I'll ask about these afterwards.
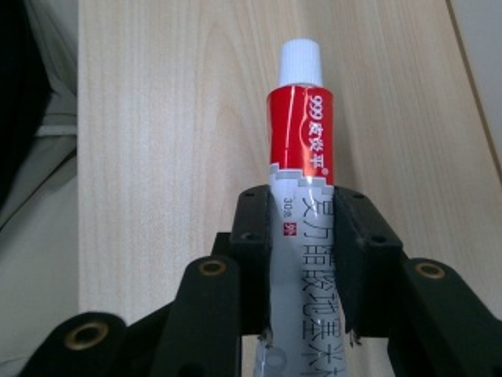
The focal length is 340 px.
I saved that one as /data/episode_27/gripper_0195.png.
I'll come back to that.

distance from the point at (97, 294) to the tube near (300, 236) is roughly 9.9cm
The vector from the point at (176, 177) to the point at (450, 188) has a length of 11.7cm.
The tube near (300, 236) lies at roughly 8.2cm from the camera.
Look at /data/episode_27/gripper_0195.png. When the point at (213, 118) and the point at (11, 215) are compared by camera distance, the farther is the point at (11, 215).
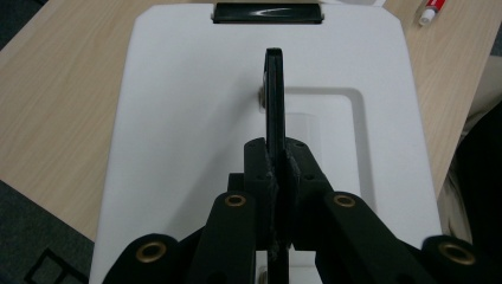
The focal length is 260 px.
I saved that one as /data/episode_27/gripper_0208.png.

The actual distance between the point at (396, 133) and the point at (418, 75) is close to 26.7cm.
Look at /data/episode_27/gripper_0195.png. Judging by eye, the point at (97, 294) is 14.1cm from the camera.
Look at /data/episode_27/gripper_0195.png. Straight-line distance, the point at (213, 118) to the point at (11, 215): 16.7cm.
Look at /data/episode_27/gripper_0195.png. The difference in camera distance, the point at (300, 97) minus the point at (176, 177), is -6.3cm.
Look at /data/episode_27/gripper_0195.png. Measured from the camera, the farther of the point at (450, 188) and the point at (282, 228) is the point at (450, 188).
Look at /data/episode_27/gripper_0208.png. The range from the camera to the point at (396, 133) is 13.6cm.
